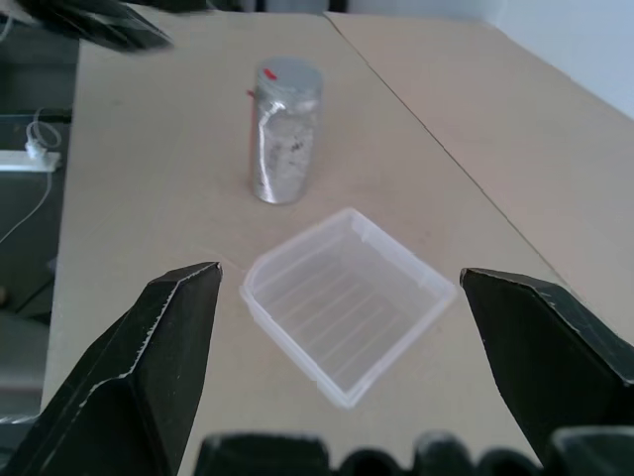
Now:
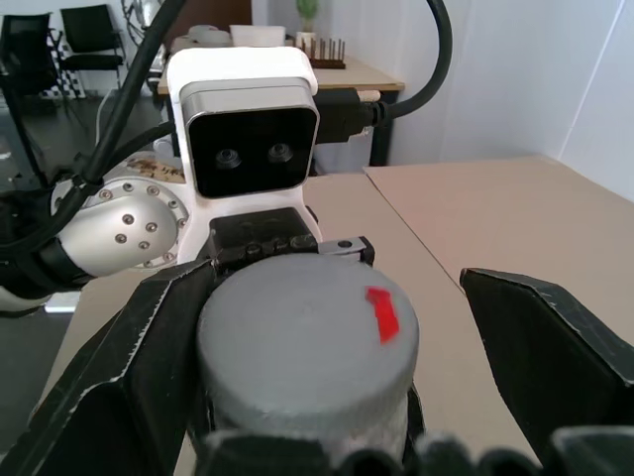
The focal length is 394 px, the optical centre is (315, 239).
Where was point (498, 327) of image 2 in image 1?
on the gripper
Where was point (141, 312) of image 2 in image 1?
on the gripper
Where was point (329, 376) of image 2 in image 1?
out of view
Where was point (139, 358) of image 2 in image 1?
on the gripper
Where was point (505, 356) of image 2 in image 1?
on the gripper
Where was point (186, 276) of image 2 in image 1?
on the gripper
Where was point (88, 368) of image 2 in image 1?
on the gripper
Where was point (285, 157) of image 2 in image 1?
out of view
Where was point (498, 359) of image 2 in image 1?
on the gripper
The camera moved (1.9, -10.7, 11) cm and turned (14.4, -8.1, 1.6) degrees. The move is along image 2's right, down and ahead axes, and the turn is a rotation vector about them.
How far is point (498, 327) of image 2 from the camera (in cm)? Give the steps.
Match in image 1: it moves with the camera, so can't triangulate
Depth by eye ≈ 8.4 cm
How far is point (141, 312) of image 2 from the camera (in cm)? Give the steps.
Match in image 1: it moves with the camera, so can't triangulate
Depth by eye ≈ 6.6 cm
